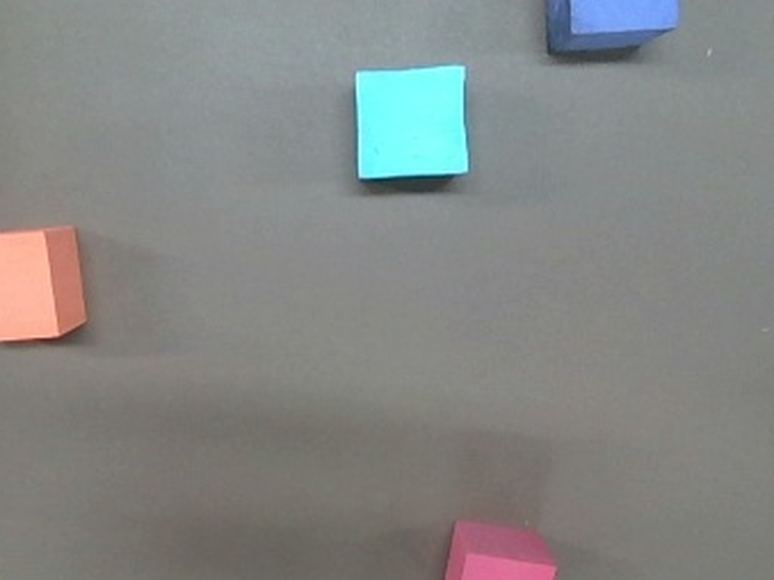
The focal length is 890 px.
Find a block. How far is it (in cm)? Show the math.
Location: (17, 279)
Edges: (10, 231), (23, 340)
Size in the image = sqrt((23 - 10)**2 + (340 - 231)**2) = 110 px
Physical size ~ 6.3 cm
Depth = focal length * physical size / size in the image = 890 * 6.3 / 110 = 51.0 cm
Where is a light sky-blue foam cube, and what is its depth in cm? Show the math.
Location: (412, 108)
Edges: (409, 68), (414, 178)
Size in the image = sqrt((414 - 409)**2 + (178 - 68)**2) = 110 px
Physical size ~ 5.9 cm
Depth = focal length * physical size / size in the image = 890 * 5.9 / 110 = 47.7 cm
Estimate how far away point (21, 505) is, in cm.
61.5
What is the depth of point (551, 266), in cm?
57.2
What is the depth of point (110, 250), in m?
0.570
